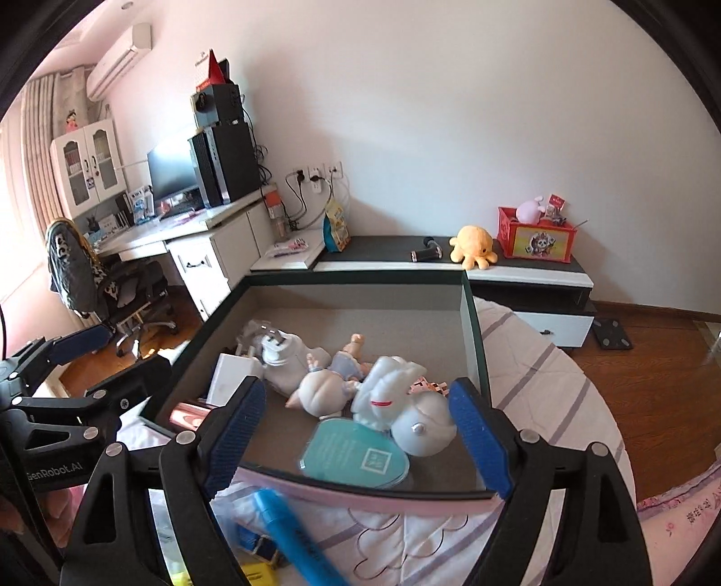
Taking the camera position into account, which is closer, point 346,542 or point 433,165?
point 346,542

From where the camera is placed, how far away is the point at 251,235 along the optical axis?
1.172 m

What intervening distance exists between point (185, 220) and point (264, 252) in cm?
42.2

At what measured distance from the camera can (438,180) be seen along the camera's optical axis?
111.5 centimetres

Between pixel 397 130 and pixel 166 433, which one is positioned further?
pixel 397 130

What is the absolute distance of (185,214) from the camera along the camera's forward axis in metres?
1.168

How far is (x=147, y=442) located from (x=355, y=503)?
9.12 inches

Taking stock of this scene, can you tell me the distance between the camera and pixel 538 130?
2.721ft

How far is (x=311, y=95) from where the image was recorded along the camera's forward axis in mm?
993

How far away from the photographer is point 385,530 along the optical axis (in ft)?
0.477

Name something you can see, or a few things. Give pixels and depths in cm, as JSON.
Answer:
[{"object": "white toy animal", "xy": [397, 405], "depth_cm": 15.9}, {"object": "blue marker pen", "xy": [293, 536], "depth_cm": 13.4}, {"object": "small baby doll", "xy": [335, 378], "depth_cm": 21.6}, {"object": "round teal tin", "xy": [355, 455], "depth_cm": 16.0}]

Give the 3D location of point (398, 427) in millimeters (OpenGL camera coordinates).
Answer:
(26, -72, -157)

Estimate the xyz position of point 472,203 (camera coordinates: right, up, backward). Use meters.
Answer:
(0.541, 0.482, -1.133)

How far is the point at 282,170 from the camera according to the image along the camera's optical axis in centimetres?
125.4

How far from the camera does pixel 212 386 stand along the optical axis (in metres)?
0.216

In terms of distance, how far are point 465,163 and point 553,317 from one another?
0.750 m

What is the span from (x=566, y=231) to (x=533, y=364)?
1017 millimetres

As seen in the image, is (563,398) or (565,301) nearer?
(563,398)
